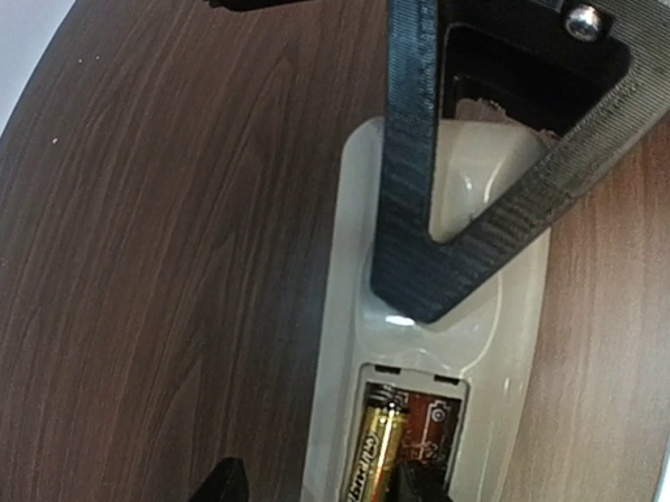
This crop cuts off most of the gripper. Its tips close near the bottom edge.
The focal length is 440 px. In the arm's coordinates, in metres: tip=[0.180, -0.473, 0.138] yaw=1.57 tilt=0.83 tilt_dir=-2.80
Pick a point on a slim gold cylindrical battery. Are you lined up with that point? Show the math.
Slim gold cylindrical battery: at (385, 419)
Going straight down, the gripper lands at: (320, 480)
Error right in the image ≈ 0.017 m
Error up in the image ≈ 0.015 m
Image right, in the arm's axes = (cos(yaw), sin(yaw)) = (cos(1.57), sin(1.57)) = (0.001, 1.000)
Image up, in the arm's axes = (-sin(yaw), cos(yaw)) = (-1.000, 0.001)
Move = error right · image right + error up · image up = 0.017 · (0.001, 1.000) + 0.015 · (-1.000, 0.001) = (-0.015, 0.017) m
New position = tip + move = (0.180, -0.473) + (-0.015, 0.017) = (0.165, -0.456) m
Distance to move = √((-0.015)² + 0.017²) = 0.023 m
Lined up (within 0.02 m)? 0.023 ≥ 0.02, so no
